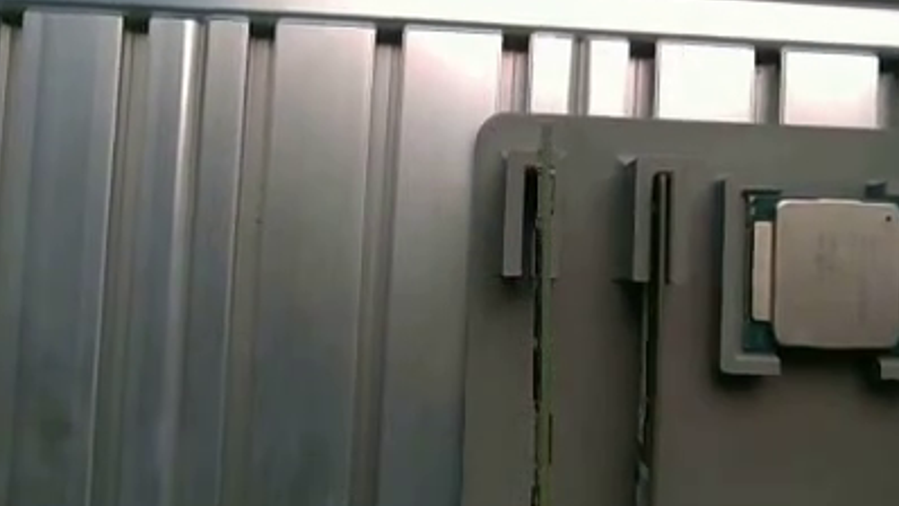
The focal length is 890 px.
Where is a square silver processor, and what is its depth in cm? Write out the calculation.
Position in the image: (834, 247)
Edges: (838, 202), (838, 349)
Size in pixels = 349 - 202 = 147 px
Actual size: about 4.2 cm
Distance from the camera = focal length * actual size / size in pixels = 890 * 4.2 / 147 = 25.4 cm
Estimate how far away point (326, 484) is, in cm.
27.1
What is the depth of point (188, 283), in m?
0.274
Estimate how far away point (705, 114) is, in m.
0.279
